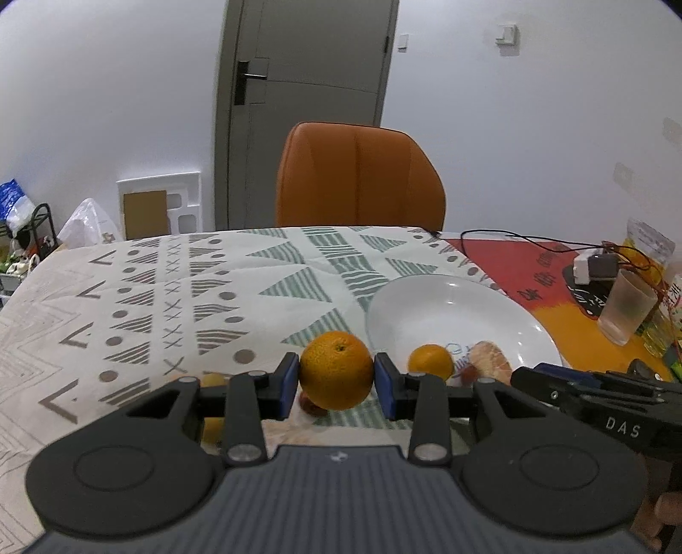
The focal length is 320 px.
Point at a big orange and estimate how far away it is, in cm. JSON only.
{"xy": [337, 372], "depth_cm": 12.9}
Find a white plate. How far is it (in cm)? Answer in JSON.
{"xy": [451, 312], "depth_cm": 34.3}
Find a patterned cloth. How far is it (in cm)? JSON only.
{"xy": [102, 324], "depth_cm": 26.2}
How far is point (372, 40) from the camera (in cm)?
132.9
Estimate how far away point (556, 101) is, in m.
0.655
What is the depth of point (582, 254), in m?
0.522
